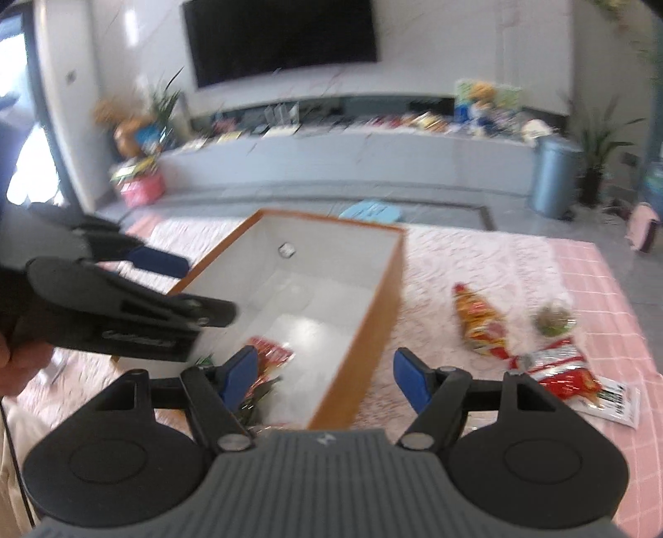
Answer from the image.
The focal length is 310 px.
Query: Tell me the distance between the camera and the point at [372, 369]. (in m)
Result: 0.32
Query: Can you tell if the point at [455, 200] is closer to the camera than the point at [89, 112]? Write 1 for yes and 0 for no.
Result: 1
Query: What's the depth to the point at [159, 111]? (in m)
Result: 1.73
